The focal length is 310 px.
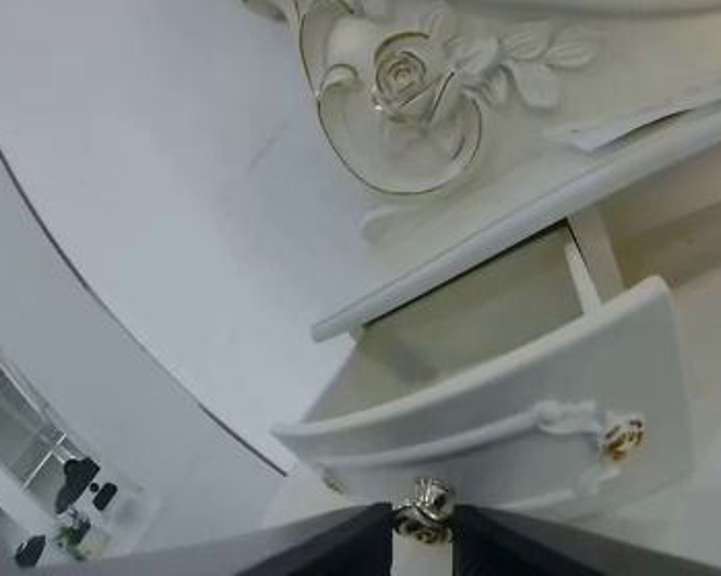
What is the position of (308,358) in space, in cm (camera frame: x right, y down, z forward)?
(-8.3, 10.8, 48.4)

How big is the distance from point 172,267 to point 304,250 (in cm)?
27.6

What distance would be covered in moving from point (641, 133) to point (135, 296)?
0.783 meters

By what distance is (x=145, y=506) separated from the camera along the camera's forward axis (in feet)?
1.817

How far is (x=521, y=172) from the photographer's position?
0.688ft

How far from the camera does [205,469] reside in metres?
0.685

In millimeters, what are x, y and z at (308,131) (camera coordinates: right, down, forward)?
(-54, -156, 309)

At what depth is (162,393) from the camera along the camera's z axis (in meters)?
0.713

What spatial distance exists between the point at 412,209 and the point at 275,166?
6.71 inches

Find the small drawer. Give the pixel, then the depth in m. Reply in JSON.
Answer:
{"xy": [478, 418], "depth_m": 0.088}

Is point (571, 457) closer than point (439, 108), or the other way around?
point (571, 457)

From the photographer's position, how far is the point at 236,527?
25.65 inches

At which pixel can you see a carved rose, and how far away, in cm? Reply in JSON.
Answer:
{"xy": [403, 87], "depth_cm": 20.5}

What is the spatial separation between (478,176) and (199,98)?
323mm

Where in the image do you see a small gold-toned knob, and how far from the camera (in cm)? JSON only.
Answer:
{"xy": [422, 515], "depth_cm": 9.1}

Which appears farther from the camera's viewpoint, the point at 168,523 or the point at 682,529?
the point at 168,523

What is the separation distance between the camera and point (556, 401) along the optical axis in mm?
78

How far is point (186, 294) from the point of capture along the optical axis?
528 mm

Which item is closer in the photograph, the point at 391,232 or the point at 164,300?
the point at 391,232

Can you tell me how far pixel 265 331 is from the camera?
0.492 m
